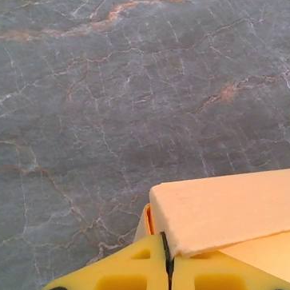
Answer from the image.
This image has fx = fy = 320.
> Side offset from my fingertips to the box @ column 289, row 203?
right: 0.04m
